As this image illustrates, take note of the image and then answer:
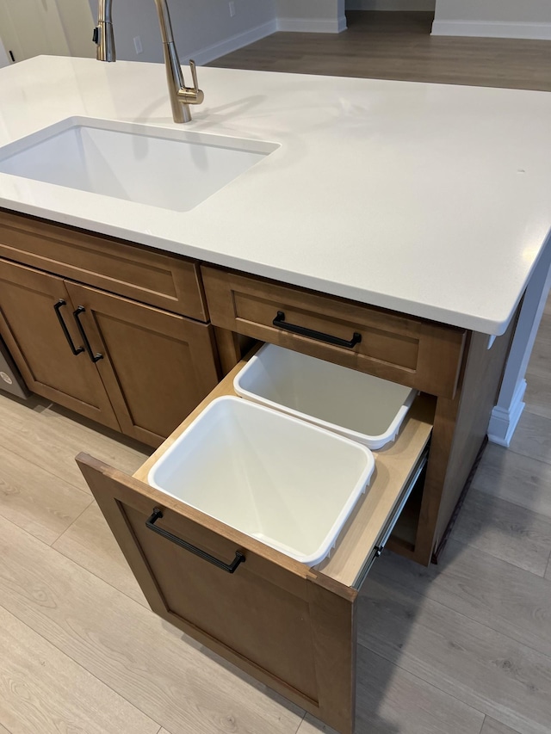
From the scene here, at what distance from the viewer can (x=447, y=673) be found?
1219mm

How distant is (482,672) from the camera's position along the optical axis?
1.21 m

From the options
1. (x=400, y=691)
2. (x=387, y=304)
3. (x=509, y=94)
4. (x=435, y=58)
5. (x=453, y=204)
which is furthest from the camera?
(x=435, y=58)

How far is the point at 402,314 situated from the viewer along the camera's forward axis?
89 cm

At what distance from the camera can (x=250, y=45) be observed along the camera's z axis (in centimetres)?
535

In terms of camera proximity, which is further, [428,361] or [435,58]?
[435,58]

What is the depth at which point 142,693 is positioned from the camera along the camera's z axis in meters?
1.24

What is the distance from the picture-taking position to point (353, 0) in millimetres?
6145

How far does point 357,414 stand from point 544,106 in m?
0.87

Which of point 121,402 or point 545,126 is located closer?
point 545,126

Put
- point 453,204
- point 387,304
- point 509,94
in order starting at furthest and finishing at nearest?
point 509,94 → point 453,204 → point 387,304

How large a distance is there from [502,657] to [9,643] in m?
1.15

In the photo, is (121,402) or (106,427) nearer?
(121,402)

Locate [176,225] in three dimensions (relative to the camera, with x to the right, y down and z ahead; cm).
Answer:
(-19, -27, 106)

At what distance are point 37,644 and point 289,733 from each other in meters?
0.64

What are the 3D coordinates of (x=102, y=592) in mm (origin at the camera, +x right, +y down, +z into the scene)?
(-445, 582, 1439)

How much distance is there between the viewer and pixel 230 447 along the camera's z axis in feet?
3.66

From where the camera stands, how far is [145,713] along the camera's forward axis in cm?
121

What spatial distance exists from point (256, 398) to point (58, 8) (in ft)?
12.5

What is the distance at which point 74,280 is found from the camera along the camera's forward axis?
135cm

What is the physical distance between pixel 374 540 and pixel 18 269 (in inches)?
44.6

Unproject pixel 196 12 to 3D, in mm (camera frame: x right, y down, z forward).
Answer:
(-652, -2936, 4617)

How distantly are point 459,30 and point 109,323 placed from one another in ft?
16.6
